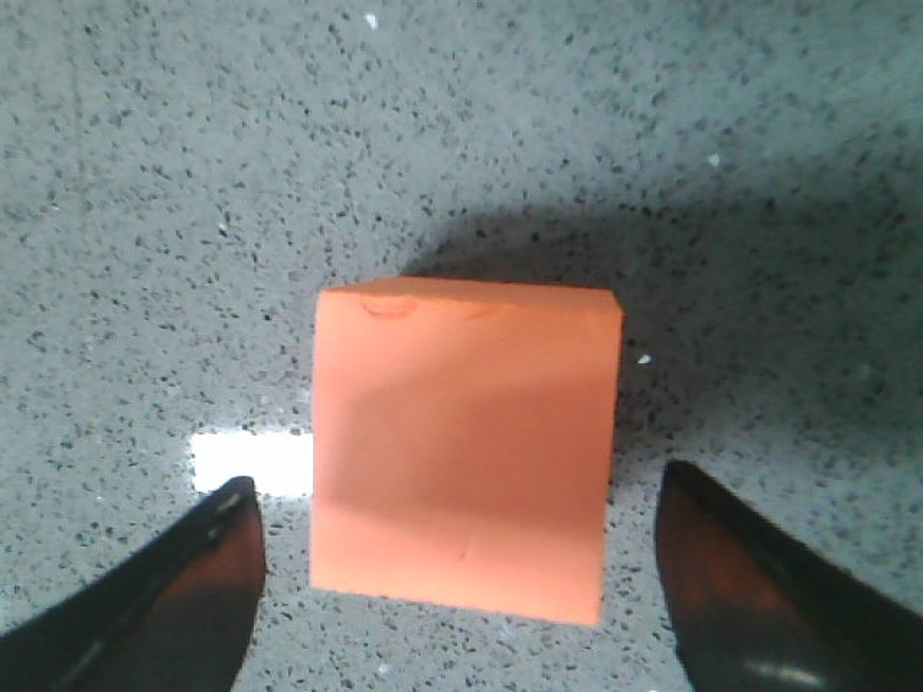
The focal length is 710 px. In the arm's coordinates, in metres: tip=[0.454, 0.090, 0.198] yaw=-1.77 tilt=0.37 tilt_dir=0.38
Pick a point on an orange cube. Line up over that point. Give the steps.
Orange cube: pixel (466, 392)
Spot straight below the gripper: (498, 486)
Gap right in the picture ≈ -0.006 m
Gap up in the picture ≈ 0.019 m
Picture right, in the arm's axes = (cos(yaw), sin(yaw)) = (cos(-1.77), sin(-1.77)) = (-0.198, -0.980)
Picture up, in the arm's axes = (-sin(yaw), cos(yaw)) = (0.980, -0.198)
Move = gap right · picture right + gap up · picture up = -0.006 · (-0.198, -0.980) + 0.019 · (0.980, -0.198) = (0.020, 0.002) m
New position = tip + move = (0.454, 0.090) + (0.020, 0.002) = (0.474, 0.092) m
Length of the move = √(0.020² + 0.002²) = 0.02010 m
Lined up to begin with (within 0.02 m)? 0.02010 ≥ 0.02, so no
